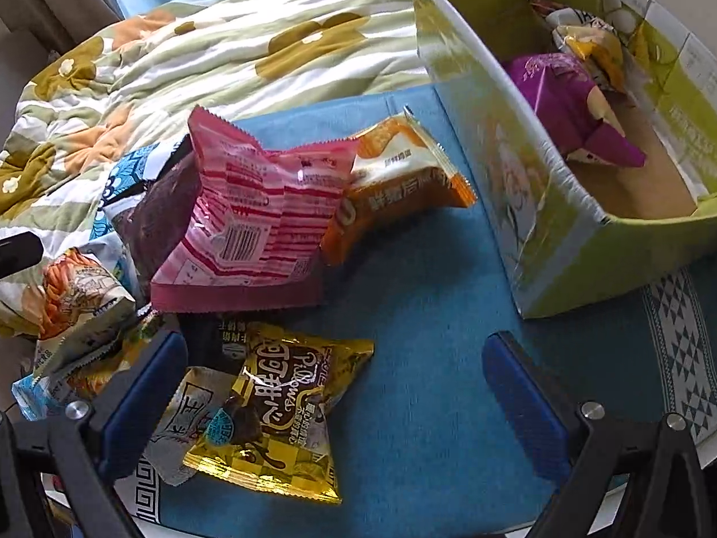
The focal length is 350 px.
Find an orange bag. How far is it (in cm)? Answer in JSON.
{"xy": [399, 187], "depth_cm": 21.6}
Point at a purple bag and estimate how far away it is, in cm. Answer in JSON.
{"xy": [566, 101], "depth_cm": 19.2}
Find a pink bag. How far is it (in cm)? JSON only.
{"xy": [251, 227], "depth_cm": 17.5}
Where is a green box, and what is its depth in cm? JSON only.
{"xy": [519, 165], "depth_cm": 15.5}
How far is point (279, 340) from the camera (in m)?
0.21
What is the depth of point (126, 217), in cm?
20.4
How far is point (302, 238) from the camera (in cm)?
19.0
